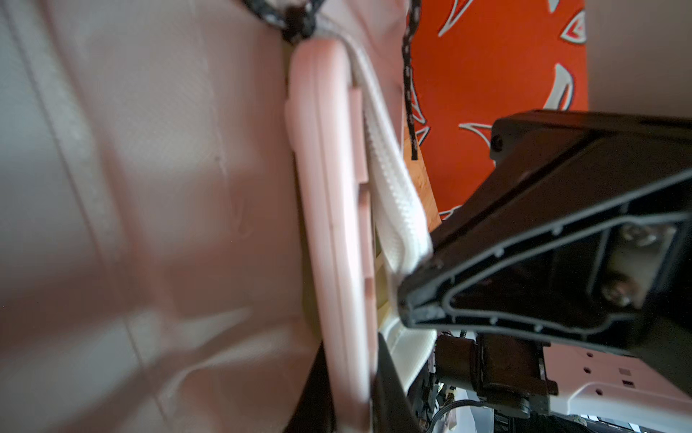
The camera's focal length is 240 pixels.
Q: Is the point at (x=328, y=395) less than 10 cm from the camera?
A: Yes
Q: Between the point at (x=542, y=246) and the point at (x=134, y=132), what's the distance? A rough figure will do.
A: 12 cm
Q: Could you estimate how far the point at (x=476, y=155) is from the camera? A rough figure will do.
A: 51 cm
